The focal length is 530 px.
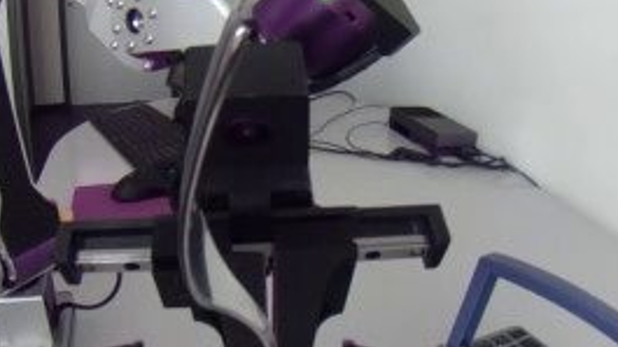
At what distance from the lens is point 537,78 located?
1.056m

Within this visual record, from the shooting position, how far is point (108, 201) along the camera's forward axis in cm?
86.2

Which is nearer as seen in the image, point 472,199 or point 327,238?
point 327,238

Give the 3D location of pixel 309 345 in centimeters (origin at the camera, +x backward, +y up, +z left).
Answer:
(-17.4, -5.8, -0.1)

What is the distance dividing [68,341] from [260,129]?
42.0 centimetres

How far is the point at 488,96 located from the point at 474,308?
3.214 ft

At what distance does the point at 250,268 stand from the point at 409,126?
1.153m

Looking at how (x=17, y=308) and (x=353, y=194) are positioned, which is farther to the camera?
(x=353, y=194)

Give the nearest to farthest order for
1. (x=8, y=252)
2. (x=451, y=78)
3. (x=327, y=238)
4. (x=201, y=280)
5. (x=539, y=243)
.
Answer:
(x=201, y=280), (x=327, y=238), (x=8, y=252), (x=539, y=243), (x=451, y=78)

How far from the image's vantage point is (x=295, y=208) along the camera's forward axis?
20.8 cm

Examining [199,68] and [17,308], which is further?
[17,308]

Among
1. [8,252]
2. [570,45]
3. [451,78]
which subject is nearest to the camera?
[8,252]

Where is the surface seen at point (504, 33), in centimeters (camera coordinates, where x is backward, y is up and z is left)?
(-114.3, 32.7, -45.6)

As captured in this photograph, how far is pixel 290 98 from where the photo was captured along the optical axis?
0.175 metres

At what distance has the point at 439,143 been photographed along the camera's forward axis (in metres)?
1.182

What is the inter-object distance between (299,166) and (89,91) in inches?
186.02

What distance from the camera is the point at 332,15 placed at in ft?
0.730

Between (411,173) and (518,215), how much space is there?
0.822 feet

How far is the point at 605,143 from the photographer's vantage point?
2.907 ft

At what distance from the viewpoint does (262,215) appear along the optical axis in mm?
201

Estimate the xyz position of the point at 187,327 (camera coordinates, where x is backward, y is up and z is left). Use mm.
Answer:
(-565, -172, 134)

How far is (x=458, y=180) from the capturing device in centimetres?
106.3

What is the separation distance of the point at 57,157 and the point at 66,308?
0.673 meters
